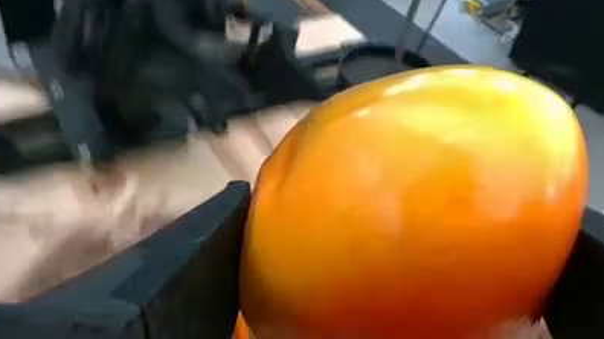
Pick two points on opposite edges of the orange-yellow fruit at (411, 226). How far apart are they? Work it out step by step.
True span: about 5.6 cm
Opposite edges: (246, 226), (580, 226)
Span in pixels = 580 - 246 = 334 px
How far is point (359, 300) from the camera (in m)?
0.074
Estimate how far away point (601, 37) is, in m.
2.300
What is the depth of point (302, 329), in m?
0.079
